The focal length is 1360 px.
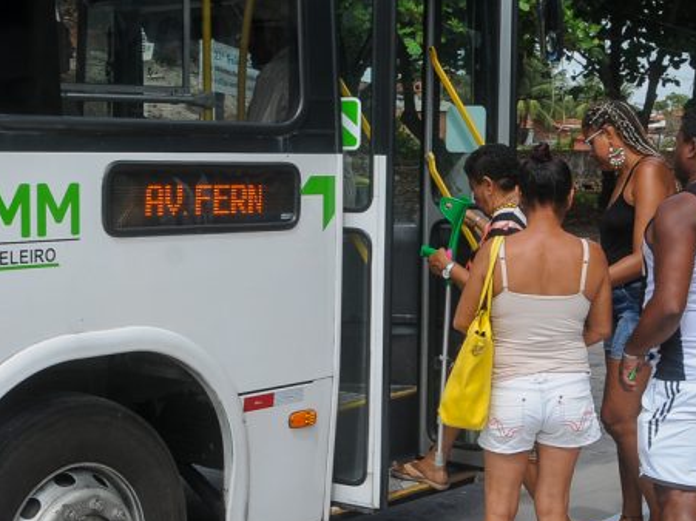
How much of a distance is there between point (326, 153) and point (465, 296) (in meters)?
0.78

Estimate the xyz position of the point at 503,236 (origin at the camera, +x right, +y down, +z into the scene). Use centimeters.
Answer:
(54, -8, 475)

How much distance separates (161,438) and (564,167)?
1.70m

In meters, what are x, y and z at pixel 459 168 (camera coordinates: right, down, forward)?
(0.49, -0.41, 6.06)

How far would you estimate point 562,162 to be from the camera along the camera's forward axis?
4.79 meters

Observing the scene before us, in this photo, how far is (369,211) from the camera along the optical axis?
521 centimetres

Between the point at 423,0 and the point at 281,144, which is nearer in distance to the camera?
the point at 281,144

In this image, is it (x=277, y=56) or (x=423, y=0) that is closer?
(x=277, y=56)

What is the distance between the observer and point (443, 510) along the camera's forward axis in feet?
22.8

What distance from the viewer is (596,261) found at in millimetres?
4746

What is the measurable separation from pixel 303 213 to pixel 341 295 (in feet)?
1.30

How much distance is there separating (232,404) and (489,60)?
2162mm

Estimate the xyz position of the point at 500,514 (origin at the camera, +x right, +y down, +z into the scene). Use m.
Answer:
(0.53, 0.88, 4.76)

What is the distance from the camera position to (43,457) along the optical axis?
407 centimetres

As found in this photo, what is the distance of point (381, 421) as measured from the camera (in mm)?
5269

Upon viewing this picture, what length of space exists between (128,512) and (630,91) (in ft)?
71.8

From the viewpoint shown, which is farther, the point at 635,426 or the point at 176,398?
the point at 635,426

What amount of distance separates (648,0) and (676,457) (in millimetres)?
17160

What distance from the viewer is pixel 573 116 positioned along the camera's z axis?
54080 mm

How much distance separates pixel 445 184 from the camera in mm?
6008

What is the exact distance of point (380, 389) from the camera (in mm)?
5252
